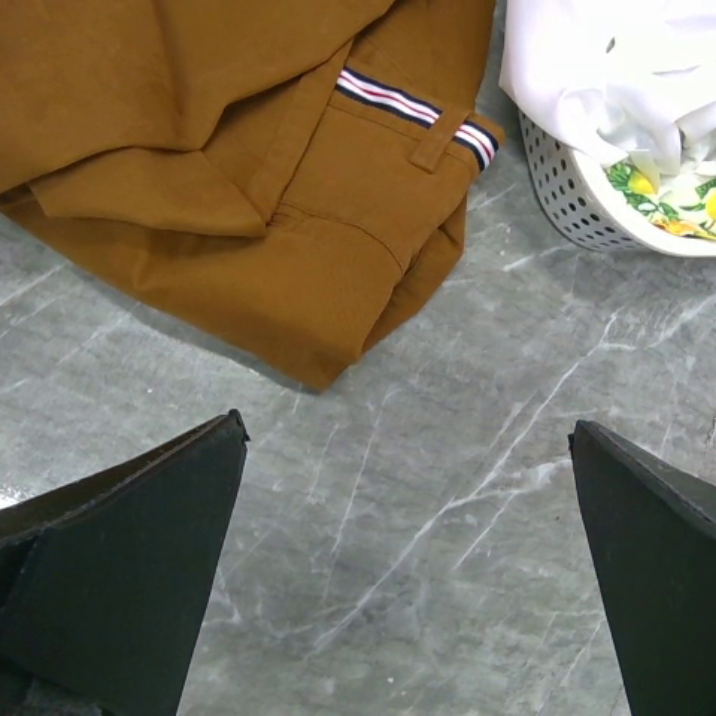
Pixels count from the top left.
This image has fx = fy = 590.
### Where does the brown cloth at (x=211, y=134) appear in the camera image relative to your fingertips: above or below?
above

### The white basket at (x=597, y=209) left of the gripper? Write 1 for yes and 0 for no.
0

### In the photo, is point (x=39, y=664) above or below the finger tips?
below

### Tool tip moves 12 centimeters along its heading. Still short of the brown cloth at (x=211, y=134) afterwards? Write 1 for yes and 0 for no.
1

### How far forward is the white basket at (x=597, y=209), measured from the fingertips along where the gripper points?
17.8 centimeters

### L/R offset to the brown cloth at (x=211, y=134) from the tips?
left 9.7 centimeters

